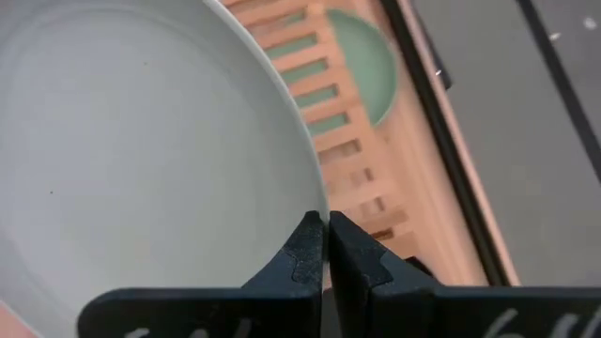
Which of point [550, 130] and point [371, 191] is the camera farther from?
Point [550, 130].

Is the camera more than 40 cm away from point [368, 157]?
No.

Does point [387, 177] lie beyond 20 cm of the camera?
Yes.

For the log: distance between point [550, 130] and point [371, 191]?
147.9 cm.

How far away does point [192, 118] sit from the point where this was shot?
12.2 cm.

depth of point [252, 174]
12.4 cm.

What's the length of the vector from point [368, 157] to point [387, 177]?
2.5 cm.

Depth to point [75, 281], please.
15.3 cm.

